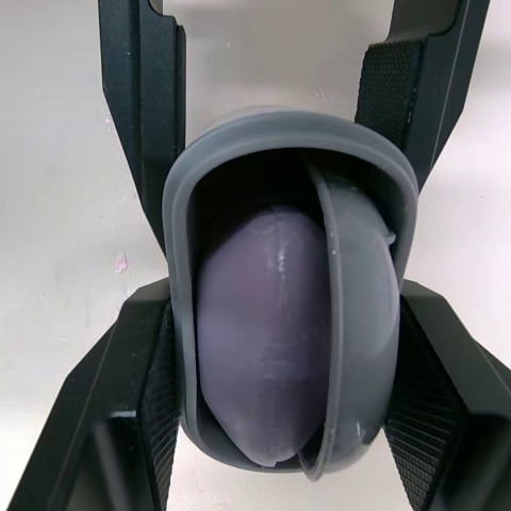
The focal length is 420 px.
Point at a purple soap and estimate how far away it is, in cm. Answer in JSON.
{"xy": [264, 313], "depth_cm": 6.1}
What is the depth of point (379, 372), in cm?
6.2
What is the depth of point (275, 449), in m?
0.066
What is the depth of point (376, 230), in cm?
6.3
